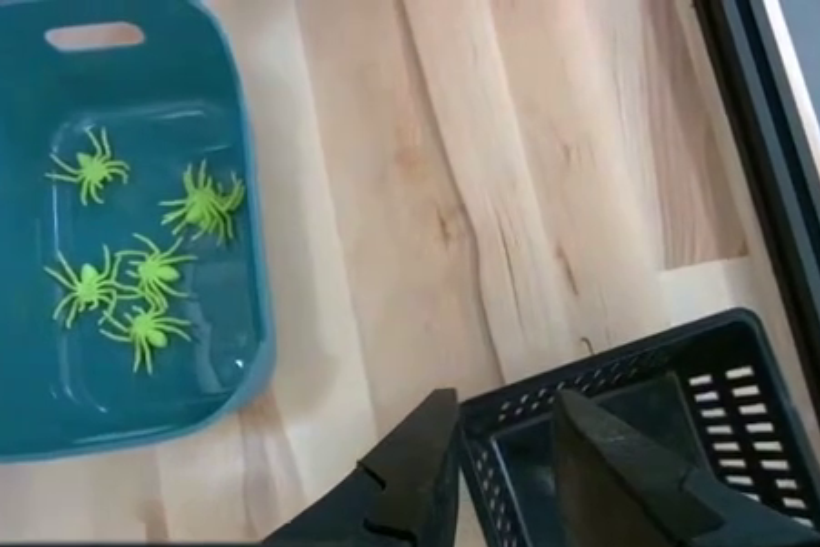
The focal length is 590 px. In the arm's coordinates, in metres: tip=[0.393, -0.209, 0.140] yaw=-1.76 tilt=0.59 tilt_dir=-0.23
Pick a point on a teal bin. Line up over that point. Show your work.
Teal bin: pixel (31, 391)
Going straight down, the gripper lands at: (479, 442)
Offset right in the picture ≈ -0.164 m
Offset up in the picture ≈ 0.016 m
Picture right, in the arm's axes = (cos(yaw), sin(yaw)) = (cos(-1.76), sin(-1.76)) = (-0.188, -0.982)
Picture up, in the arm's axes = (-sin(yaw), cos(yaw)) = (0.982, -0.188)
Move = offset right * picture right + offset up * picture up = -0.164 * (-0.188, -0.982) + 0.016 * (0.982, -0.188) = (0.047, 0.158) m
Target = tip + move = (0.393, -0.209) + (0.047, 0.158) = (0.440, -0.051) m
Distance to move = sqrt(0.047^2 + 0.158^2) = 0.165 m
Already lined up (within 0.02 m)? 0.165 >= 0.02, so no
